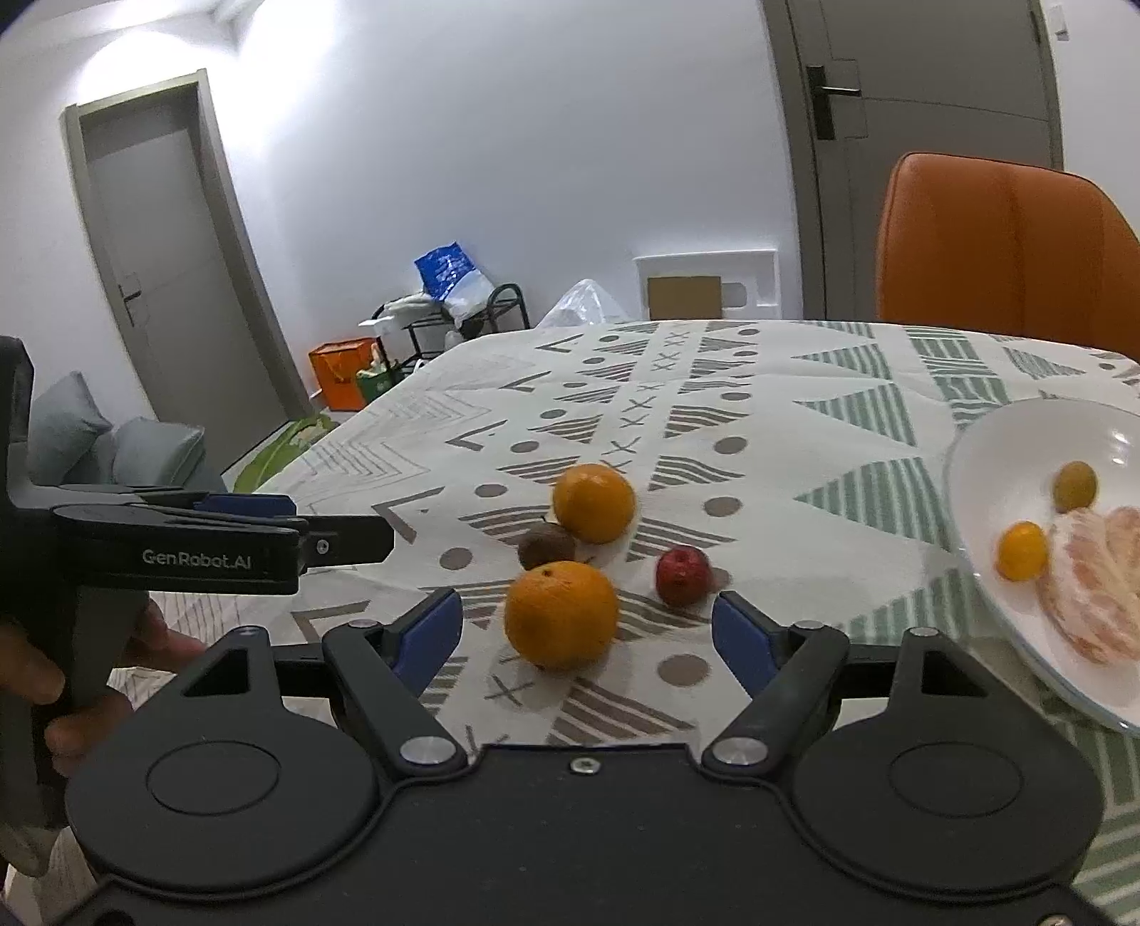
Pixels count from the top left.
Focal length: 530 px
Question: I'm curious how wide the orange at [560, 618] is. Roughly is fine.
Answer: Roughly 41 millimeters.

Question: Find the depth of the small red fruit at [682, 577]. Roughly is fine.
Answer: Roughly 202 millimeters.

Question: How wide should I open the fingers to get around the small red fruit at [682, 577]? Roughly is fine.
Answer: Roughly 23 millimeters.

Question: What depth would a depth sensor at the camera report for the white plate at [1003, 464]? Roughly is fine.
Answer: Roughly 193 millimeters.

